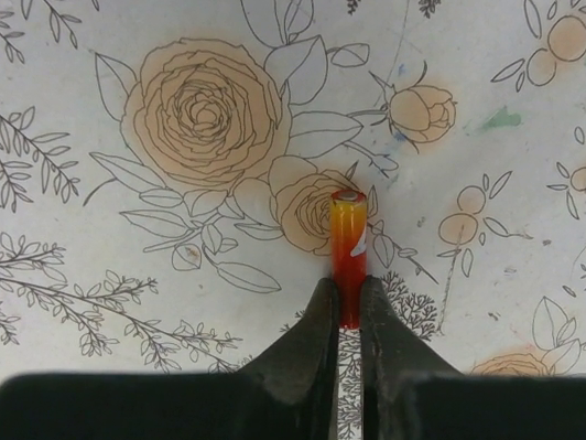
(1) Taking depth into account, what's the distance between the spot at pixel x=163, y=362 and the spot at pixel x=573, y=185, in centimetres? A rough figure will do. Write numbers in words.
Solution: Fourteen centimetres.
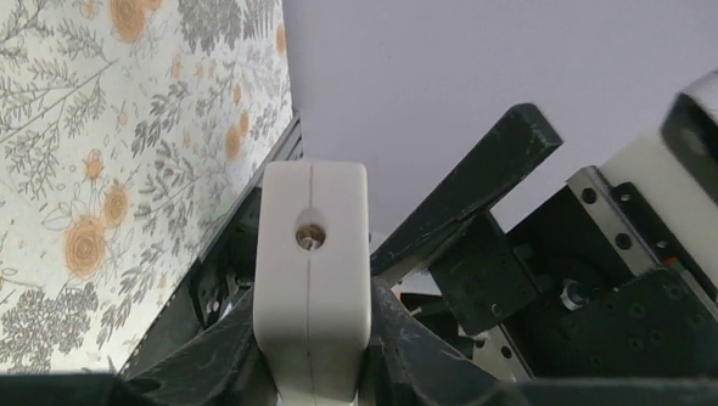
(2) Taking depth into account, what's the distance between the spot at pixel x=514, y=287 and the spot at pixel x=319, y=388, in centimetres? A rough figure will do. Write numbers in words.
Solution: Thirteen centimetres.
